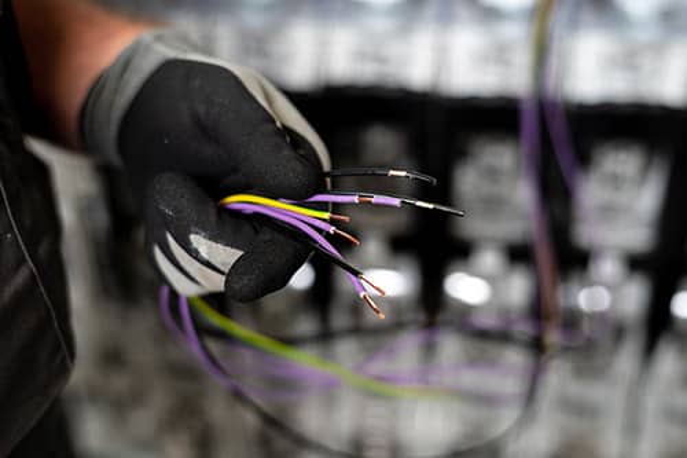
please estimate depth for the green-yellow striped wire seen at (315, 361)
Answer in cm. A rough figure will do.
62
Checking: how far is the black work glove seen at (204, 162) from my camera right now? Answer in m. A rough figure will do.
0.53
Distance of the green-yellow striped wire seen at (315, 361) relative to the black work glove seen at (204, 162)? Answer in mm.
145
